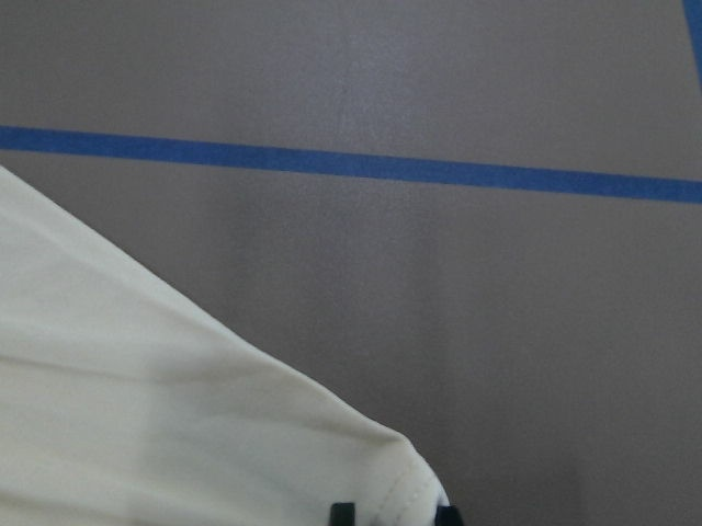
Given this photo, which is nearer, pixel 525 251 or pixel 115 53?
pixel 525 251

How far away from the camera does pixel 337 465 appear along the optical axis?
0.525 ft

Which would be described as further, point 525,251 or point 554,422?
point 525,251

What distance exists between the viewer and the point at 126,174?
0.19m

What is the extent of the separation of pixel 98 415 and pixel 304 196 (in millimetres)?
102

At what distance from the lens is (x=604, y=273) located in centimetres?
19.0

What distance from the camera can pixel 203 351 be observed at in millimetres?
170

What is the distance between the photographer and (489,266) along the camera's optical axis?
188 mm

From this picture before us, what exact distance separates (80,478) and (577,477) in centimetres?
15.7

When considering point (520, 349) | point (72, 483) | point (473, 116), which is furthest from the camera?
point (473, 116)

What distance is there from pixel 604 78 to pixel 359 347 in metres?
0.16

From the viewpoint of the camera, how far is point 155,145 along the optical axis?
0.20 m

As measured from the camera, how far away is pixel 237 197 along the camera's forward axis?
19.2 centimetres

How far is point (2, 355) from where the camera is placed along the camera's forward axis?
0.544 feet

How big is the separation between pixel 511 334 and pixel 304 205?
8.9 cm

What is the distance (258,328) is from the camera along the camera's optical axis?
176mm

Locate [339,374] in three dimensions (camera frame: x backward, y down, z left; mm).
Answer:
(-172, 38, 4)

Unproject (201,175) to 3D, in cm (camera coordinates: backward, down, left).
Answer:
(-19.5, -3.3, 5.8)

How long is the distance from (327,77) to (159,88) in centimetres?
6.9

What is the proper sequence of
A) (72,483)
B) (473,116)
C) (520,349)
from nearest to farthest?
(72,483), (520,349), (473,116)

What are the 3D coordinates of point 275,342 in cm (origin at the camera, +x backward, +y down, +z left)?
(-17.5, 2.8, 2.6)

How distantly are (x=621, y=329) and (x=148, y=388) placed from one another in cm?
16.5

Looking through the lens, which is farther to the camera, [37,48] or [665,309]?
[37,48]
